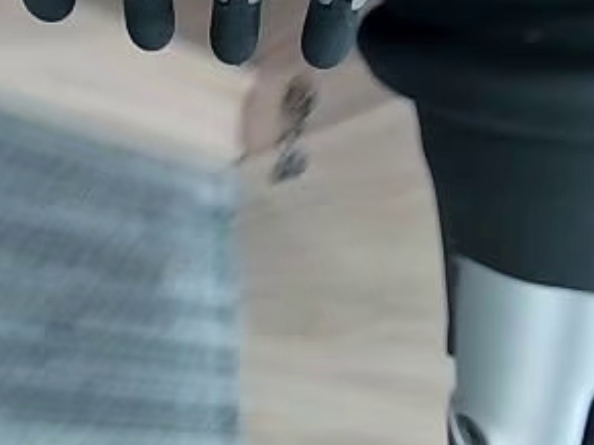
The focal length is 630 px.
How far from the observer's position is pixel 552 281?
72 millimetres

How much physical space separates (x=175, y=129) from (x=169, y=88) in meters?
0.046

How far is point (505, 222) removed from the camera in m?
0.071

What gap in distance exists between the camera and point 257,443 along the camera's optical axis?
0.681 metres

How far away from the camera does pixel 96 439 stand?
65.4 cm

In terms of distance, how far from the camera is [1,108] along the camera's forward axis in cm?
63.0

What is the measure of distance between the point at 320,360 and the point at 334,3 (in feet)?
1.622

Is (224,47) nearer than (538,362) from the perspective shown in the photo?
No

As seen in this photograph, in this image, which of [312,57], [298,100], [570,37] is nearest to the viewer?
[570,37]

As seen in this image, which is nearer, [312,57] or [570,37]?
[570,37]

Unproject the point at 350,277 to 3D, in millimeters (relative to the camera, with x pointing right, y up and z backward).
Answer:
(47, -48, -585)

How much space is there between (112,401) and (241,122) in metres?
0.342

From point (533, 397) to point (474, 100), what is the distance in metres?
0.037

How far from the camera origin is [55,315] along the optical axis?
64.2 centimetres

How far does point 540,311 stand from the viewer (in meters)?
0.075

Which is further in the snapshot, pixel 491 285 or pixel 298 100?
pixel 298 100

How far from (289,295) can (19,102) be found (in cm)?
34.2

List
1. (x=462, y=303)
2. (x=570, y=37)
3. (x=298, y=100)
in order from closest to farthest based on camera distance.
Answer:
1. (x=570, y=37)
2. (x=462, y=303)
3. (x=298, y=100)

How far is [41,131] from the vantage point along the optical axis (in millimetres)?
656

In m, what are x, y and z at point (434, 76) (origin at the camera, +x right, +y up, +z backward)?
(0.013, 0.015, -0.066)

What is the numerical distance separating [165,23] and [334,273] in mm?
435

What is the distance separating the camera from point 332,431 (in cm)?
59.8

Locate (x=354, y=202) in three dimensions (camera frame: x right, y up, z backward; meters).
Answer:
(0.050, 0.019, -0.583)
